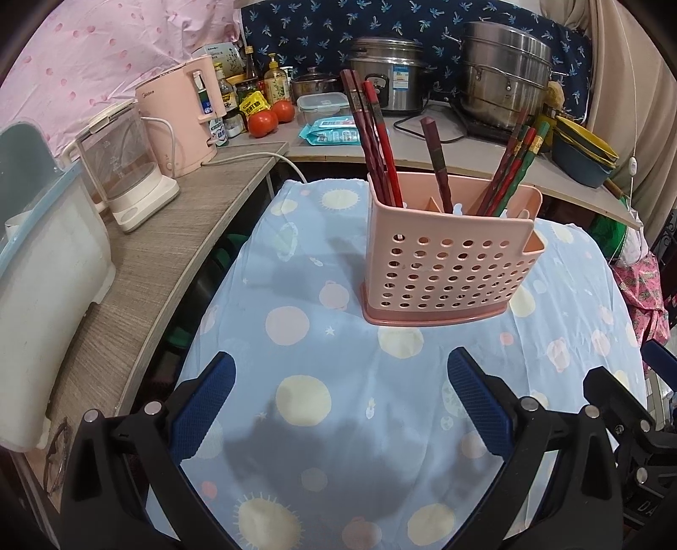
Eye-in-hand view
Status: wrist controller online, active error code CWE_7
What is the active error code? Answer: CWE_7
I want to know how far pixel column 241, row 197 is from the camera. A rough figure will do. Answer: Around 38 cm.
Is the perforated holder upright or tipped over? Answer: It is standing upright.
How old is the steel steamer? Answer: The photo can't show how old the steamer is.
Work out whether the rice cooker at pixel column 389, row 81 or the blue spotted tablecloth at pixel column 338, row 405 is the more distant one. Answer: The rice cooker.
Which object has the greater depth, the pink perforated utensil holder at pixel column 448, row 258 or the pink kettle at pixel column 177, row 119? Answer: The pink kettle.
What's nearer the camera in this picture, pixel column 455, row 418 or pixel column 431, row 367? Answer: Pixel column 455, row 418.
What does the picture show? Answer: A gripper faces a pink perforated holder with chopsticks on a blue spotted cloth, with a cluttered kitchen counter behind it.
